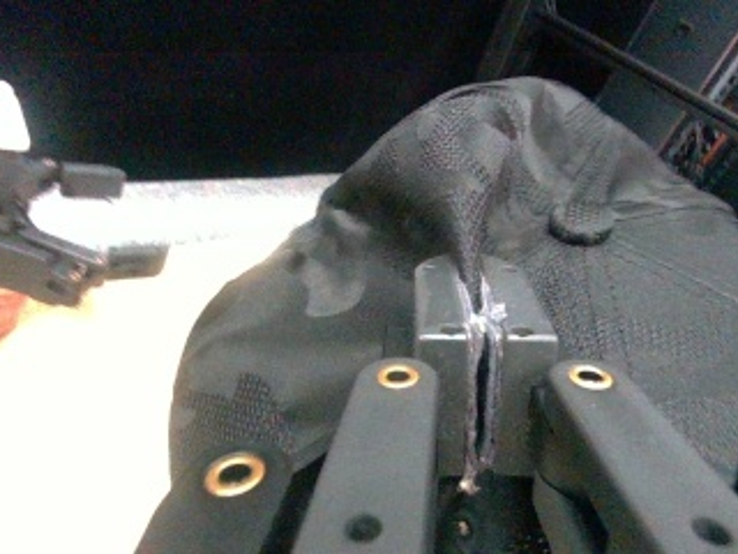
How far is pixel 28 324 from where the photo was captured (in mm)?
375

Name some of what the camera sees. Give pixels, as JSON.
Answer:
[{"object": "cap", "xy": [619, 278]}]

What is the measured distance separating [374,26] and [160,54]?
507 millimetres

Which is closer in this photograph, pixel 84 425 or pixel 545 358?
pixel 545 358

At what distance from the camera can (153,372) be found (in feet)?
1.23

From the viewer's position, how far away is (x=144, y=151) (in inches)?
44.98

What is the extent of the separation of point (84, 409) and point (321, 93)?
1.10 metres

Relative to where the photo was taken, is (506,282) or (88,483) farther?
(88,483)

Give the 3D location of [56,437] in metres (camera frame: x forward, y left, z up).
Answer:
(0.323, 0.190, -0.098)

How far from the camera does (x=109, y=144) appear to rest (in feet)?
3.58

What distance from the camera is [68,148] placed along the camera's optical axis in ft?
3.45

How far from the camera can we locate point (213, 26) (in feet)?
3.39

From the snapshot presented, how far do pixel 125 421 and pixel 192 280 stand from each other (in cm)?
14.6

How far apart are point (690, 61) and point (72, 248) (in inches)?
50.57

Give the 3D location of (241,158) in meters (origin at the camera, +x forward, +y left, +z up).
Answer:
(1.295, 0.318, 0.300)

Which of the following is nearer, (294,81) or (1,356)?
(1,356)

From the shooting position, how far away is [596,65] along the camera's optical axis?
1.27 meters

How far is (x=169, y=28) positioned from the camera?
3.256 feet
